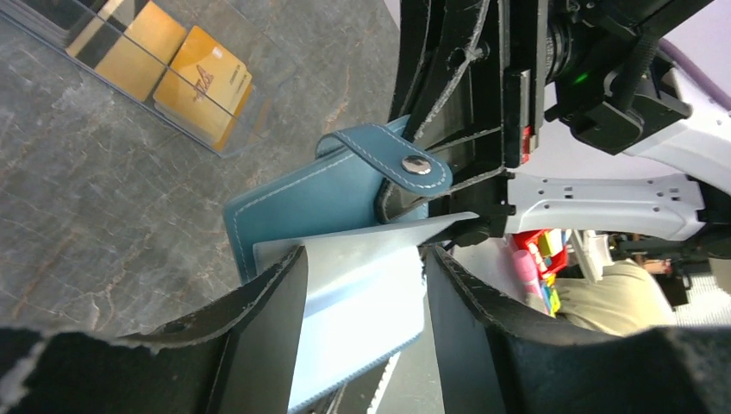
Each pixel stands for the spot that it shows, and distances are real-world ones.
Prompt: How far does the spot at pixel 558,66 sit from the spot at pixel 190,116?
Response: roughly 27.5 cm

Prompt: How far is the spot at pixel 684,302 from where the picture was taken?
Response: It's roughly 300.2 cm from the lens.

Prompt: Give me the depth of the spot at pixel 310,188.
Response: Somewhere near 14.1 cm.

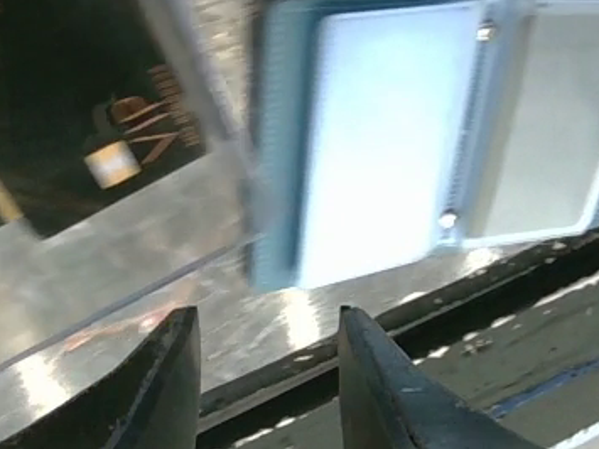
Prompt: How far does the spot at pixel 454,83 sit from the spot at pixel 43,76?
Response: roughly 13.1 cm

Prompt: How far is the spot at pixel 454,83 from where the picture was taken?
Response: It's roughly 24.0 cm from the lens.

Prompt: Give me the depth of the spot at pixel 43,269.
Response: Somewhere near 22.7 cm.

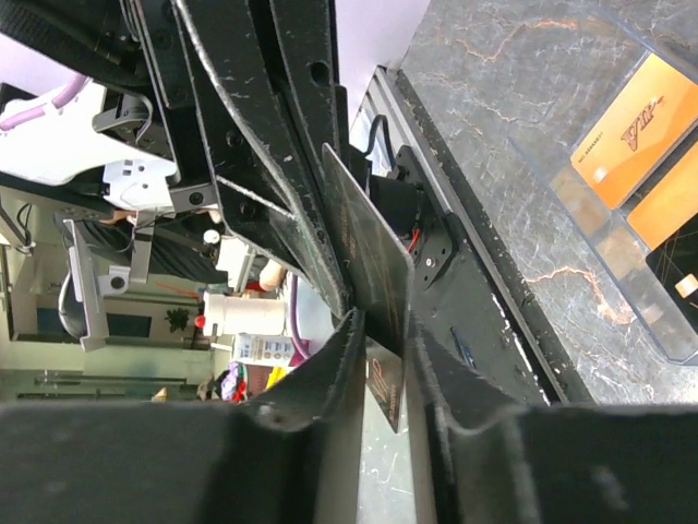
Prompt: How far does the spot at pixel 40,175 sit from the spot at pixel 136,346?
Response: roughly 446.4 cm

Prompt: How far is the spot at pixel 431,156 from where the picture was taken?
Response: It's roughly 54.9 cm from the lens.

Prompt: Give me the depth of the spot at pixel 136,346.
Response: Somewhere near 449.5 cm.

